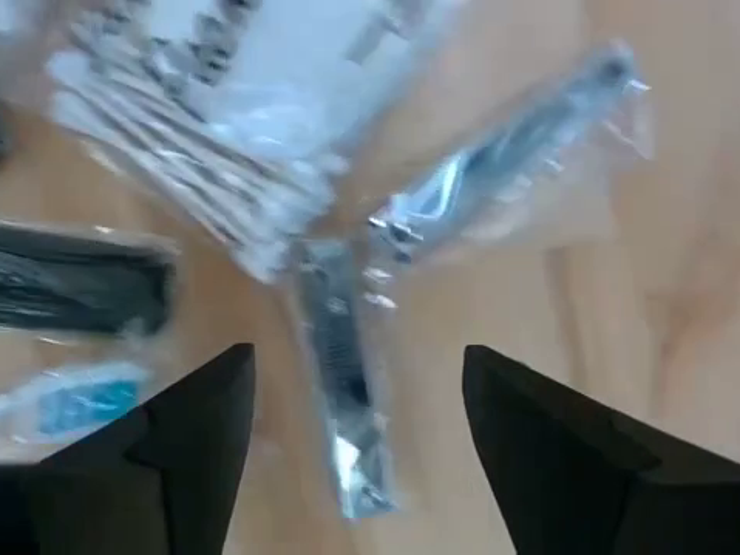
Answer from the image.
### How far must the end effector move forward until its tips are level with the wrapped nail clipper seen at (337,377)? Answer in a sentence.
For the fingertips to be even with the wrapped nail clipper seen at (337,377), the arm must advance 3.3 cm.

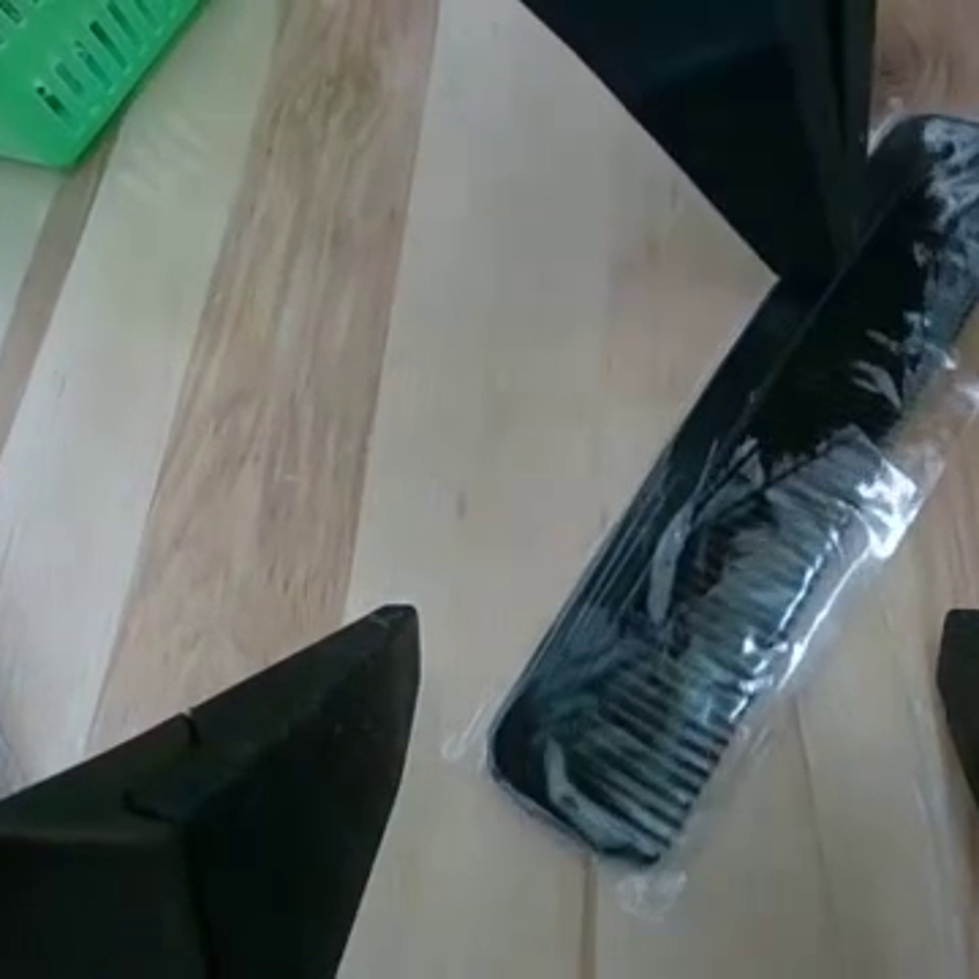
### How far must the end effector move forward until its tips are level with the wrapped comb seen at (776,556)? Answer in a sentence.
For the fingertips to be even with the wrapped comb seen at (776,556), the arm must advance 1.7 cm.

